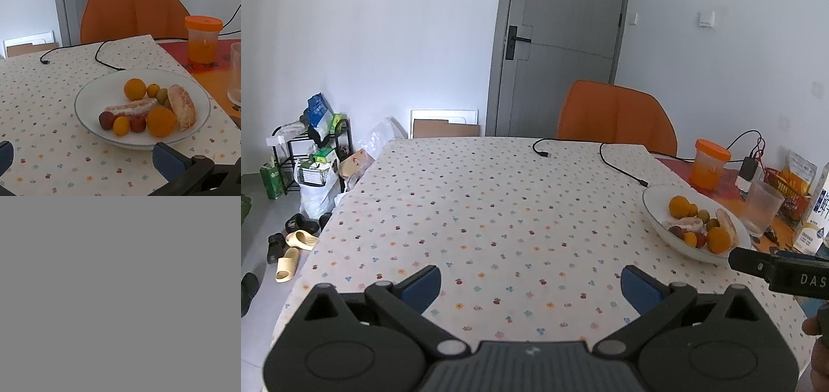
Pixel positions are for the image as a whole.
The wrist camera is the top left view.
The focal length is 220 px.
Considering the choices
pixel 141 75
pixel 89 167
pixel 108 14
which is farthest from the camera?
pixel 108 14

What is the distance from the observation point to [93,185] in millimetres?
248

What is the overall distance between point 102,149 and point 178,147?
10.7 cm

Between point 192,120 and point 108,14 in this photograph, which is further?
point 108,14

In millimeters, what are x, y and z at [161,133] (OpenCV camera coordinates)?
(57, 49, 297)

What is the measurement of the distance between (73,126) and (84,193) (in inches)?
5.16

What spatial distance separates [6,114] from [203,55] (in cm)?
48.5

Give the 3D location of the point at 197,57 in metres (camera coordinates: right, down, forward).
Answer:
(0.207, -0.102, 0.545)

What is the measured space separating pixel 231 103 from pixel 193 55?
20.7cm

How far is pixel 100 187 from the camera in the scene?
24.5cm

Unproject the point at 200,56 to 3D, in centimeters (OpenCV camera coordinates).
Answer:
(21.2, -10.6, 53.9)

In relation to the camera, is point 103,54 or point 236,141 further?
point 103,54

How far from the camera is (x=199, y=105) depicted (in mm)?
329

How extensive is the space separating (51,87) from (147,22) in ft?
1.951

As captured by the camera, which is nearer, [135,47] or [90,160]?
[90,160]

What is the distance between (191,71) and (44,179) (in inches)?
16.02

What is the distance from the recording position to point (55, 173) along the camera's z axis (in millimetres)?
262

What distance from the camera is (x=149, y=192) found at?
23.7 centimetres

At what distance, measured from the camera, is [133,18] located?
2.931ft

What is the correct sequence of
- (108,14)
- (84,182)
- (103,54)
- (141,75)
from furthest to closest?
1. (108,14)
2. (103,54)
3. (141,75)
4. (84,182)

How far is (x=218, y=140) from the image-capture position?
11.85 inches

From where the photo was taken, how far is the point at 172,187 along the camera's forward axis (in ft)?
0.228

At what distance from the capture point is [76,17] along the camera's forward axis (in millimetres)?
1770
